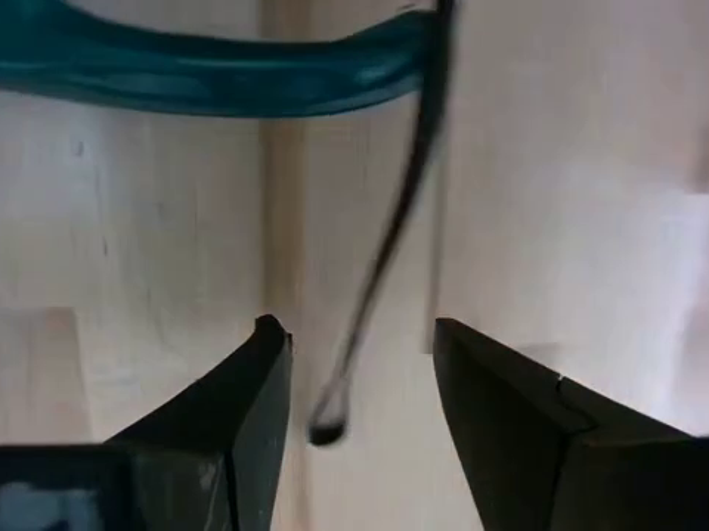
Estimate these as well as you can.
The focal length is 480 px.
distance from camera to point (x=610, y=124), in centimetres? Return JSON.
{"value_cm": 13.3}
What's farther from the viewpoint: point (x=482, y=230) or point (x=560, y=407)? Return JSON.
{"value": "point (x=482, y=230)"}
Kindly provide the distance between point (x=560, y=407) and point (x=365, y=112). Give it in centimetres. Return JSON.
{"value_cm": 8.1}
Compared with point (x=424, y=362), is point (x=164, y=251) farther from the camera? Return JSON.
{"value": false}
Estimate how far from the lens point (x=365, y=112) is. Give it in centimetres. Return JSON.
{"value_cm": 11.8}
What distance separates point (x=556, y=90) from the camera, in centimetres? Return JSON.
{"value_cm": 12.7}
